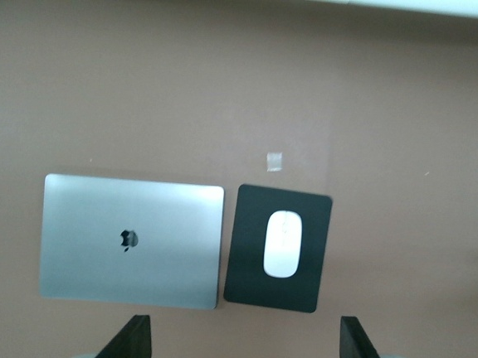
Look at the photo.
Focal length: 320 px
Estimate depth: the white mouse at (285, 224).
Answer: 55.0cm
Lateral offset direction of the laptop at (124, 240) relative to the TCP: left or right?
Answer: left
On which side, left or right, of the fingers is the white mouse at (285, 224)?
Answer: right
How far ahead of your fingertips is the laptop at (124, 240), counting only the way the gripper faces?
Answer: 37.4cm
